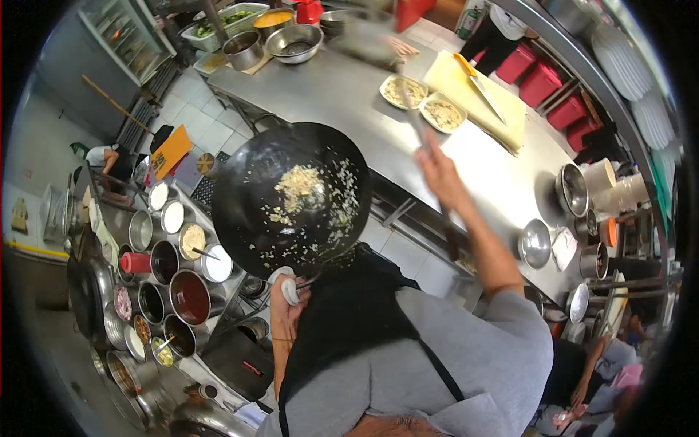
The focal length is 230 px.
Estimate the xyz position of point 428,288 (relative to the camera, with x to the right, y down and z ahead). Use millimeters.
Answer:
(544, 518, 1360)

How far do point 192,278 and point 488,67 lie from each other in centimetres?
246.0

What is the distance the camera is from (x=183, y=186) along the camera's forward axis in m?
1.402

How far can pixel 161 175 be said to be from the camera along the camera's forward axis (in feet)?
3.589

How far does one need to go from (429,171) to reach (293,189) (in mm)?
417

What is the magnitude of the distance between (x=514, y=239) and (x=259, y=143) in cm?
84.7

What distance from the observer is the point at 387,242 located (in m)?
1.415

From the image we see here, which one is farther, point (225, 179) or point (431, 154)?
point (225, 179)

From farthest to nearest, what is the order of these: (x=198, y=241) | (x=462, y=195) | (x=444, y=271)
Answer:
1. (x=444, y=271)
2. (x=198, y=241)
3. (x=462, y=195)

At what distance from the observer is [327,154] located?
2.089 feet

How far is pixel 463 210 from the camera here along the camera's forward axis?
1.174ft

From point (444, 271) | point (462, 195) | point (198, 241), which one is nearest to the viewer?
point (462, 195)

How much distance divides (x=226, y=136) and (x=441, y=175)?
5.609ft

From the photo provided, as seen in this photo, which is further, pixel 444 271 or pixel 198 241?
pixel 444 271

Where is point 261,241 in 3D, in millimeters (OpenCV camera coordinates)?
(-228, 83, 568)

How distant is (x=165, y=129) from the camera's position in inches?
58.31

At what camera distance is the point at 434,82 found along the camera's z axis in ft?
2.281

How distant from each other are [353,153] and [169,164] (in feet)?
4.254

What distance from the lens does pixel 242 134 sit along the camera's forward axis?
4.997 ft

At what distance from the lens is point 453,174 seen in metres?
0.343

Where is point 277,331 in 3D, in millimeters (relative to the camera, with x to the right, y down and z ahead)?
(-141, 249, 402)

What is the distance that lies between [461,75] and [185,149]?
1.561m

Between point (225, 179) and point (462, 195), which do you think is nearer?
point (462, 195)
